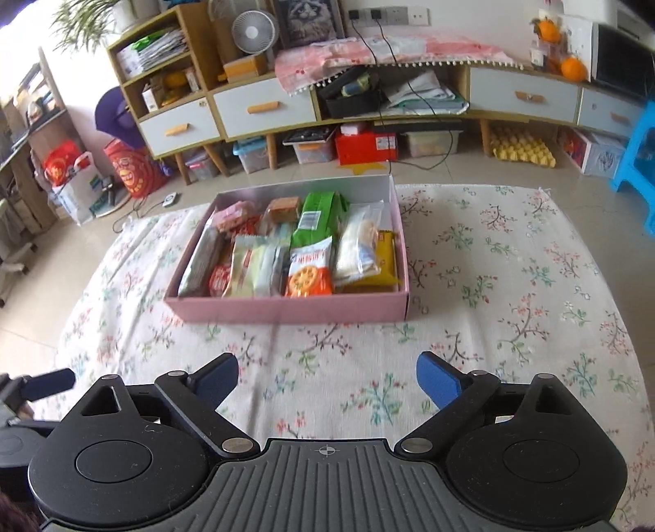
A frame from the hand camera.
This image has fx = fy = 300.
How far is it from the surface at (238, 129) over to the surface at (526, 366)? (Unit: centimeters)
Answer: 116.9 centimetres.
Distance of the surface at (485, 221) from the lens? (Unit: centimeters)
Answer: 35.7 centimetres.
How far from the camera would you say the surface at (375, 120) is? (Unit: centimeters)
Answer: 96.9 centimetres.
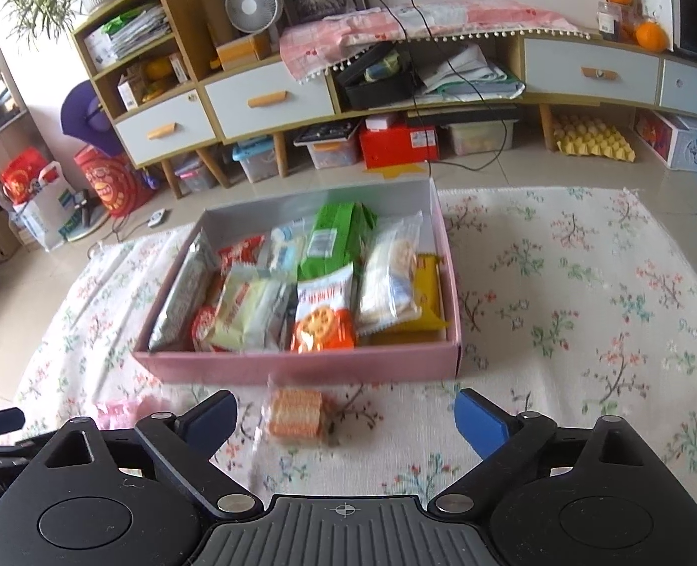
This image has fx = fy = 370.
How far is it from the surface at (475, 341) over to the surface at (116, 290)? (Unit: centimeters)
Answer: 42.3 centimetres.
Distance of the surface at (113, 166) from the lens? (Unit: centimeters)
Answer: 122.7 centimetres.
How far from the camera would you say the surface at (319, 53) is? (Unit: centimeters)
Answer: 86.1 centimetres.
